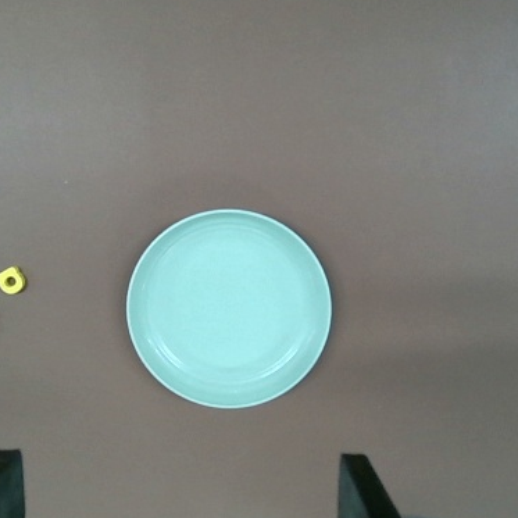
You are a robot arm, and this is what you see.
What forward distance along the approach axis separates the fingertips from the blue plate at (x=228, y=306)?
14.9 inches
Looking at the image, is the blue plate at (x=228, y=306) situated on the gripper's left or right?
right
